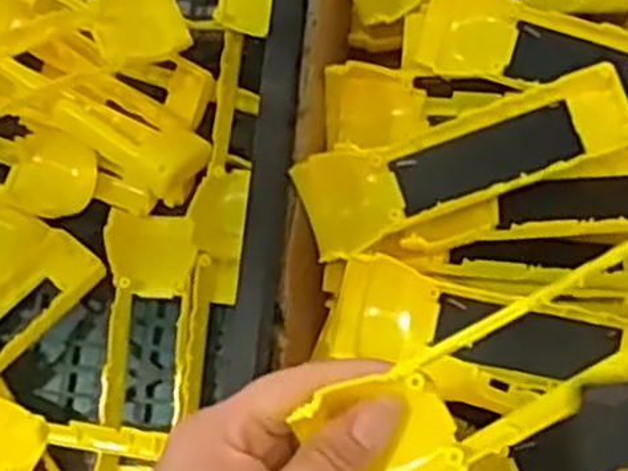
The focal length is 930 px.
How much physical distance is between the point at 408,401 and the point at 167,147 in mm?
251

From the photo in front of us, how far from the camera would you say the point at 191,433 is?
290 millimetres

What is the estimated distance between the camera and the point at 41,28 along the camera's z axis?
0.528 meters

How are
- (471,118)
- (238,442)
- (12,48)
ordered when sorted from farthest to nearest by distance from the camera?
(12,48), (471,118), (238,442)

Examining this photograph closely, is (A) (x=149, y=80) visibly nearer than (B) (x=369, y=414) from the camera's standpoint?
No

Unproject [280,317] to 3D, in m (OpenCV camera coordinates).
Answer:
(-0.016, 0.041, 0.458)

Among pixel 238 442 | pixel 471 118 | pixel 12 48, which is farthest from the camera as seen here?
pixel 12 48

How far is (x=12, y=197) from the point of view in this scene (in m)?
0.537

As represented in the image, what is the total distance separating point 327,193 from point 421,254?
0.056 metres

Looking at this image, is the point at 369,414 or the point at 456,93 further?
the point at 456,93

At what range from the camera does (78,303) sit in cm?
54.4

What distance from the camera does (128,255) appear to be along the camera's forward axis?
528 mm

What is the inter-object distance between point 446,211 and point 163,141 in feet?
0.531

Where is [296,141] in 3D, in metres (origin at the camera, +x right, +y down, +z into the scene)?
(-0.008, -0.048, 0.480)

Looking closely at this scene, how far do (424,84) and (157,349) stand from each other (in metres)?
0.210

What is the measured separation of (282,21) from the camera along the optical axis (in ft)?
1.440

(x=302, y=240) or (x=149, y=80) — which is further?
(x=149, y=80)

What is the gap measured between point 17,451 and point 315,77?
248 mm

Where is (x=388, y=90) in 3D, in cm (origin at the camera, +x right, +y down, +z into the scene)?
(4.0, -7.6, 49.3)

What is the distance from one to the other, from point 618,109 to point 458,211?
0.091 m

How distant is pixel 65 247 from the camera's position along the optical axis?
548mm

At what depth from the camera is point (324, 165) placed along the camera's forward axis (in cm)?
46.0

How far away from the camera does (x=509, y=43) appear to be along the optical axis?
1.565 feet
